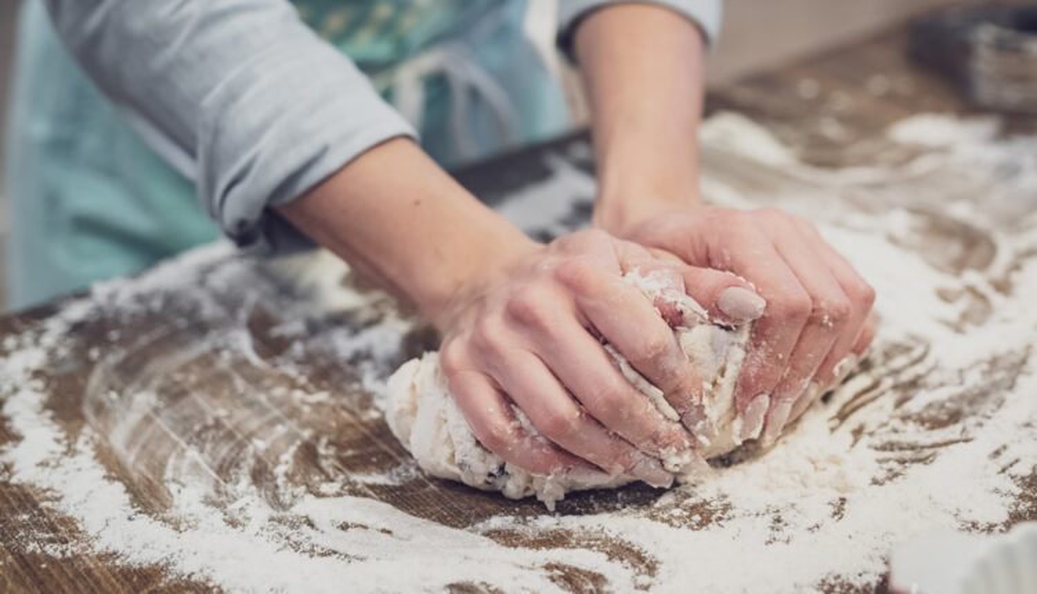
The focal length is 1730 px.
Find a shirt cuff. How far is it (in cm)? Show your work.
Position in the image: (289, 144)
Endpoints: (217, 221), (356, 72)
Size in the image = √((356 − 217)² + (221 − 72)²) = 204 px
True size ≈ 11.0 cm
Depth = focal length × true size / size in the image = 1730 × 11.0 / 204 = 93.3 cm
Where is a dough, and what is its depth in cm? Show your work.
Position in the image: (488, 471)
Endpoints: (403, 444), (737, 377)
Size in the image = √((737 − 403)² + (444 − 377)²) = 341 px
True size ≈ 17.1 cm
Depth = focal length × true size / size in the image = 1730 × 17.1 / 341 = 86.8 cm
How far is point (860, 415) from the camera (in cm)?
91.5
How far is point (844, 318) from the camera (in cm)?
86.7
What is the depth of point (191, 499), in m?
0.875
